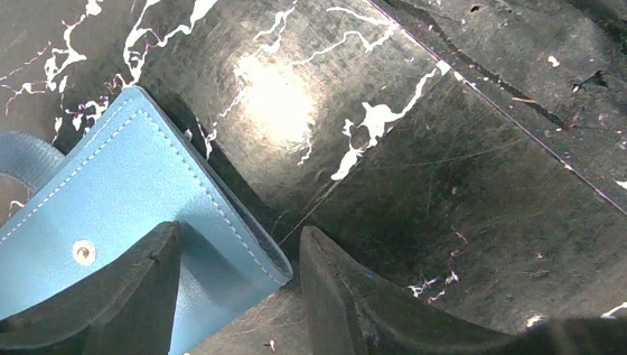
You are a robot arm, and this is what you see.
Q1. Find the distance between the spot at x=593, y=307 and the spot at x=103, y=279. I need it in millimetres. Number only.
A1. 132

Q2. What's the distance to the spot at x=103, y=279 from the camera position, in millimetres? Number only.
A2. 93

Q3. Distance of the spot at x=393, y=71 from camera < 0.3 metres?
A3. yes

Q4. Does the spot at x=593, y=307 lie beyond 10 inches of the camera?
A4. no

